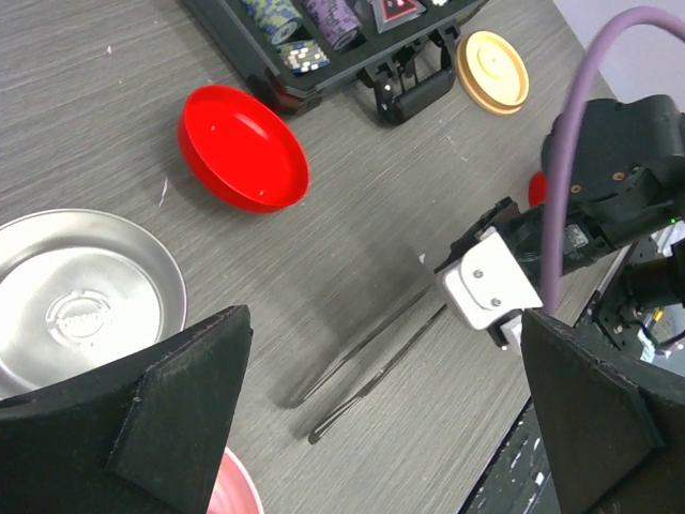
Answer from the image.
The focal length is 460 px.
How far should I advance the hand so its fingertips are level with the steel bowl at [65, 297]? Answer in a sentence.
The along-axis distance from the fingertips to the steel bowl at [65, 297] works out to 0.093 metres.

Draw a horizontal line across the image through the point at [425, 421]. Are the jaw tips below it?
No.

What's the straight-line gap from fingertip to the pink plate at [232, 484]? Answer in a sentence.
From the end effector fingertips to the pink plate at [232, 484] it is 0.240 metres.

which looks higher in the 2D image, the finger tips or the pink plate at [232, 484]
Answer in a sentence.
In the 2D image, the finger tips appear higher than the pink plate at [232, 484].

